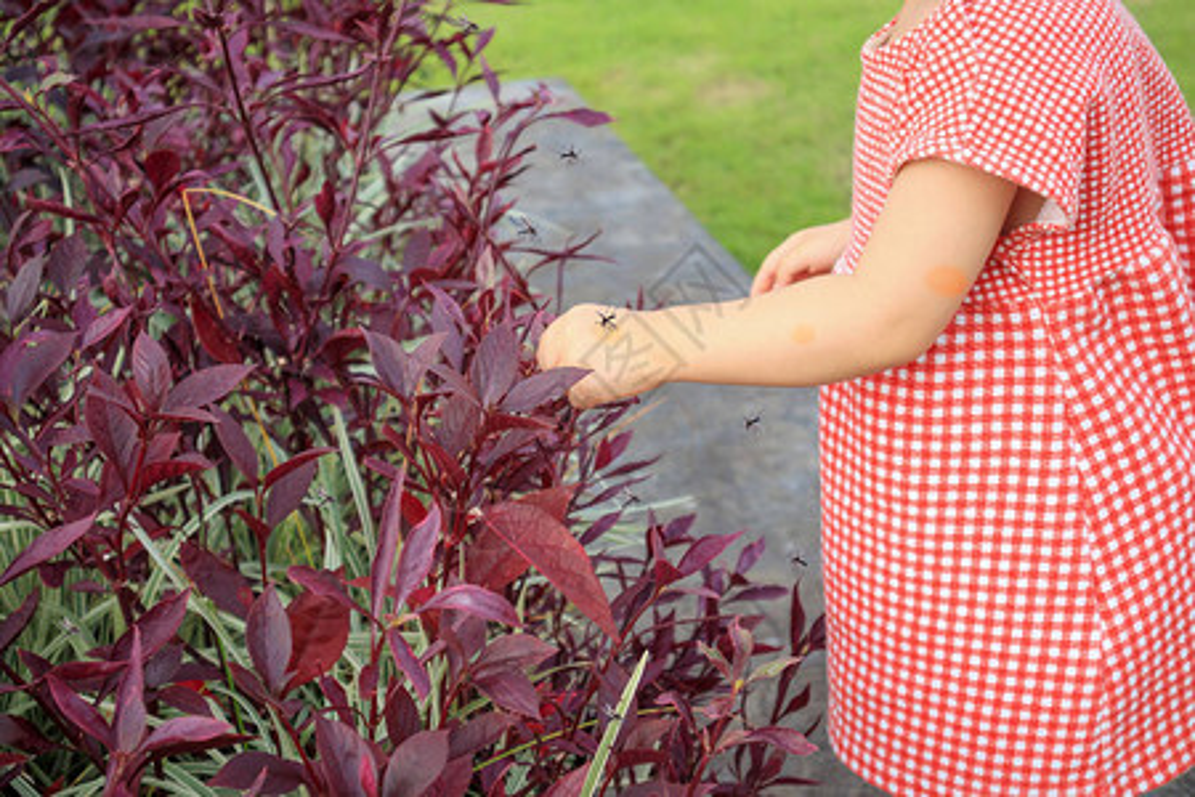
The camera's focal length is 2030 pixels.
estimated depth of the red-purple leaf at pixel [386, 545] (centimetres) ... 97.0
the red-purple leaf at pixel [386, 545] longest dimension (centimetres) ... 6.8
